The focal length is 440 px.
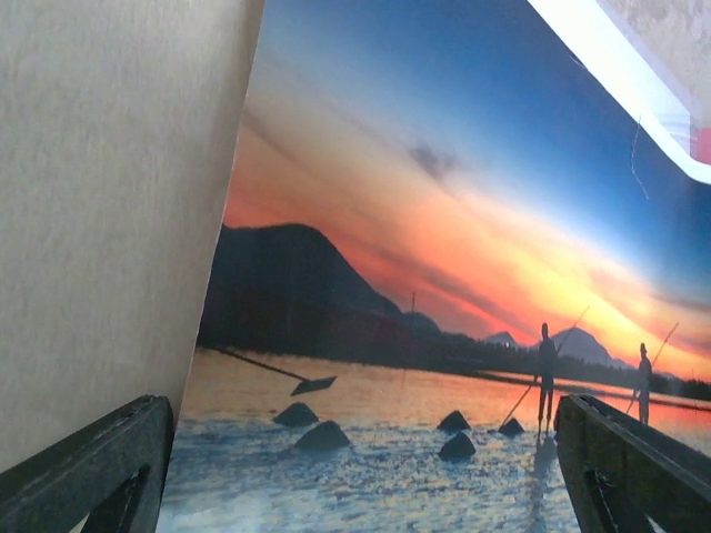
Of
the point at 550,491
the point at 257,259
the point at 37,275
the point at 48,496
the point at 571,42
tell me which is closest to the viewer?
the point at 48,496

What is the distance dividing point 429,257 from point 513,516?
11.0 cm

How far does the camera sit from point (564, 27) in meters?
0.223

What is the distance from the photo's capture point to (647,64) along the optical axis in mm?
301

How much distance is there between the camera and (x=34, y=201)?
0.084m

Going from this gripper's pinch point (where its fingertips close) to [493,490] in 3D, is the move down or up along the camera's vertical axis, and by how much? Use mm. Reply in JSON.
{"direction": "down", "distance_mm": 51}

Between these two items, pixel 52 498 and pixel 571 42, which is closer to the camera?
pixel 52 498

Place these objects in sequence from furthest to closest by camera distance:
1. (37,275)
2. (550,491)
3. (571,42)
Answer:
(571,42)
(550,491)
(37,275)

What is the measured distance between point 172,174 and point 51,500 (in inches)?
2.66

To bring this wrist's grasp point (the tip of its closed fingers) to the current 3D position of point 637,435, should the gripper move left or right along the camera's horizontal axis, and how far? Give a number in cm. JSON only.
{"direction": "right", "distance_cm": 4.4}

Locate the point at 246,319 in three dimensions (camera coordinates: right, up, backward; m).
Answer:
(-0.028, -0.013, -0.109)

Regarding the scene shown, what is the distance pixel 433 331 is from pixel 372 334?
1.09 inches

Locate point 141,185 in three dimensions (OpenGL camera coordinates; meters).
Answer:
(-0.048, 0.018, -0.096)

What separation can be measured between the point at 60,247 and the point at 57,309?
1.2 centimetres

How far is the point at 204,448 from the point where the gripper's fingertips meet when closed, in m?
0.038

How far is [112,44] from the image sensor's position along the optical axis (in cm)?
9.4

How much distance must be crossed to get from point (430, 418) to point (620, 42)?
27.1 cm

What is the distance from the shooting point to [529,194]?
0.634 ft

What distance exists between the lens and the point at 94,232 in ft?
0.296

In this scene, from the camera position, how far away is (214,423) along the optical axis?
0.103 m

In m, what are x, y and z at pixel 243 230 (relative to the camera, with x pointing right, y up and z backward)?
(-0.029, 0.010, -0.110)

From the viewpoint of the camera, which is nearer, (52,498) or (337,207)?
(52,498)

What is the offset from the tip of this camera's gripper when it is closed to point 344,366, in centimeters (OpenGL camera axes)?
(-0.5, 0.5, -3.1)

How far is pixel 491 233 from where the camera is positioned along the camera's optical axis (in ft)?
0.573

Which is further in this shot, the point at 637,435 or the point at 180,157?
the point at 180,157

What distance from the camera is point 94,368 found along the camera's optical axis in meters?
0.089

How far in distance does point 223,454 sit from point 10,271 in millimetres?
60
